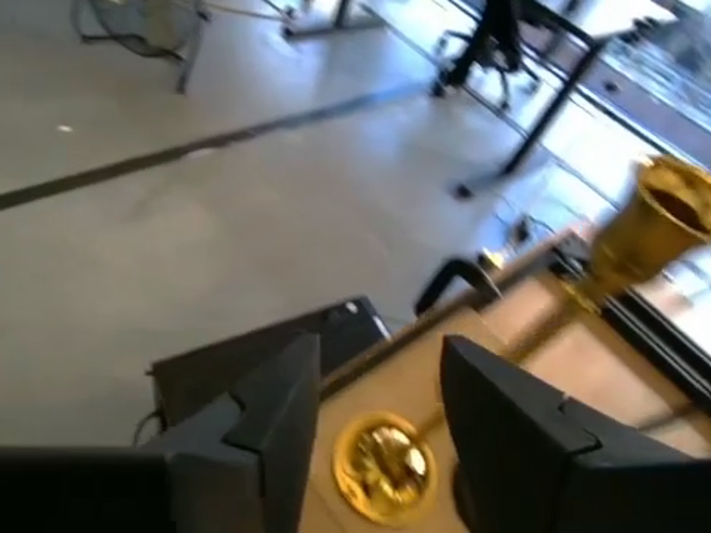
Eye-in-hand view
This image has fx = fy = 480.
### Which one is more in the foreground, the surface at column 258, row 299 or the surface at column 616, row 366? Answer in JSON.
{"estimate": "surface at column 616, row 366"}

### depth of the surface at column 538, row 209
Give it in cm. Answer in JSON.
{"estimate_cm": 228}

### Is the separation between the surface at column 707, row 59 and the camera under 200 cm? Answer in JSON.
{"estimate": false}

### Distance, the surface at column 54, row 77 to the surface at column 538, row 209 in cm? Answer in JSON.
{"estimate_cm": 216}

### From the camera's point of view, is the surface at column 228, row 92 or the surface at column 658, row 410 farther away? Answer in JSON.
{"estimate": "surface at column 228, row 92"}

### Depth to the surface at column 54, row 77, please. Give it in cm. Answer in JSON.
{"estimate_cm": 186}

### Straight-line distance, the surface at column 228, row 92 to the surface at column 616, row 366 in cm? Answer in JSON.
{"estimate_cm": 199}

